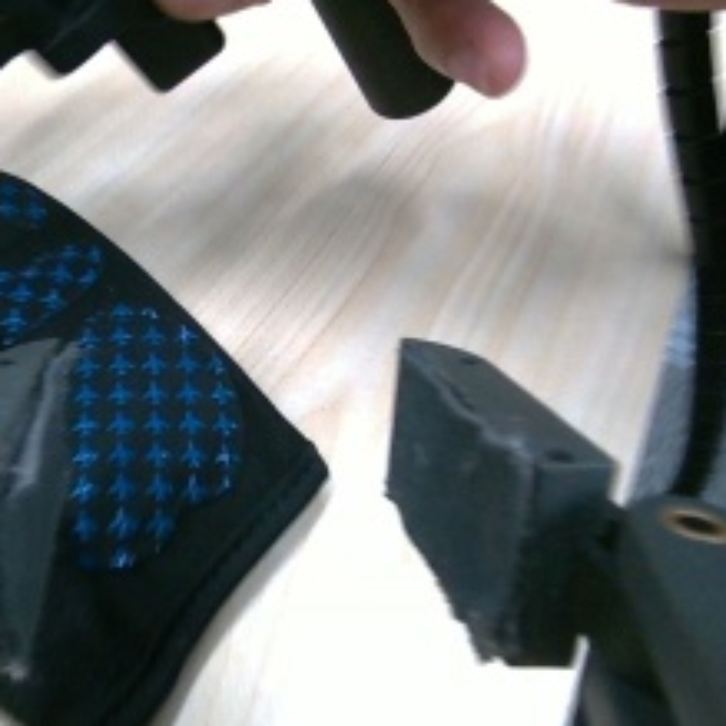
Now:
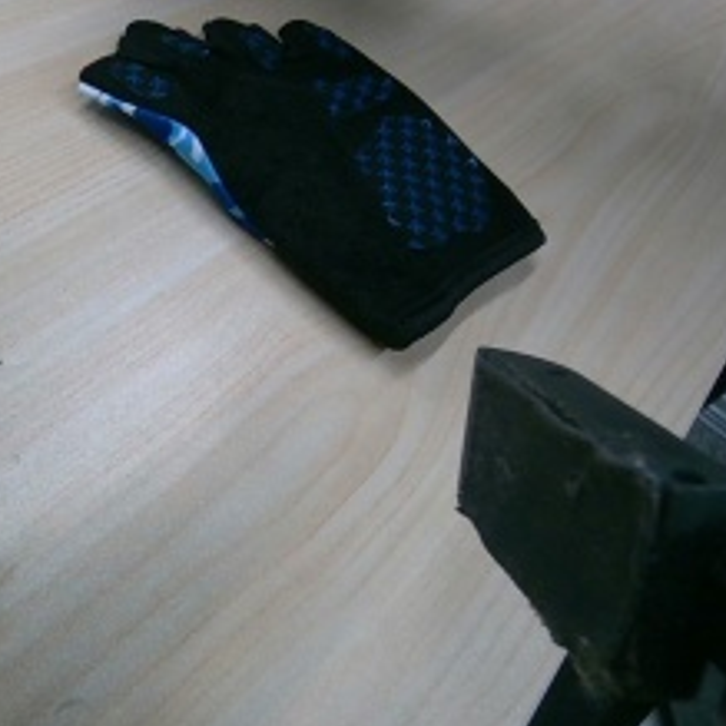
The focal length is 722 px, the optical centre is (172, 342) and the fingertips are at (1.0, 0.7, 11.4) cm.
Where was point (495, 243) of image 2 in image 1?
[250, 510]
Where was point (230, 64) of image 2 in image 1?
out of view
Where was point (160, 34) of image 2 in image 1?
out of view
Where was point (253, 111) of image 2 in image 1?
out of view
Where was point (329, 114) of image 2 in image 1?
[4, 337]
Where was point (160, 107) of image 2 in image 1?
out of view
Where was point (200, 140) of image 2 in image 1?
out of view
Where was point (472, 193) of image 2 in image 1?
[216, 423]
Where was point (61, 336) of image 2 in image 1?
out of view
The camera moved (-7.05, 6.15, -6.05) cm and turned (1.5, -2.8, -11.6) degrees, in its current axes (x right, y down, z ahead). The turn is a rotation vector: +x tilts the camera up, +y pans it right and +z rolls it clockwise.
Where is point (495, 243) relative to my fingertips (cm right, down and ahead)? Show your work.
In image 1: (250, 510)
Lens distortion: small
With the camera's turn undone = (250, 510) rotated by (-1.5, 2.8, 11.6) degrees = (248, 547)
Shift in y = 547 − 243 = 304 px
Pixels from centre = 547 − 342 = 205 px
Depth = (focal length × move down − pixels from centre × move ahead) / shift = (722 × 6.15 − 205 × (-6.05)) / 304 = (4440.3 − (-1240.25)) / 304 = 5680.55 / 304 = 18.7 cm
Right of the camera = (x − centre x) × depth / focal length = (495 − 172) × 18.7 / 722 = 8.4 cm
Down from the camera = (y − centre y) × depth / focal length = (243 − 342) × 18.7 / 722 = -2.6 cm
Offset = (right, down, depth) − fingertips = (8.4, -2.6, 18.7) − (1.0, 0.7, 11.4) = (7.4, -3.3, 7.3) cm
Between the fingers? no
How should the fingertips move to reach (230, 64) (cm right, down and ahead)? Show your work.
In image 1: out of view, so can't triangulate
Depth ≈ 20.7 cm
Right of the camera = (x − centre x) × depth / focal length = (230 − 172) × 20.7 / 722 = 1.7 cm
Down from the camera = (y − centre y) × depth / focal length = (64 − 342) × 20.7 / 722 = -8.0 cm
Offset = (right, down, depth) − fingertips = (1.7, -8.0, 20.7) − (1.0, 0.7, 11.4) = (0.7, -8.7, 9.3) cm
Between the fingers? no
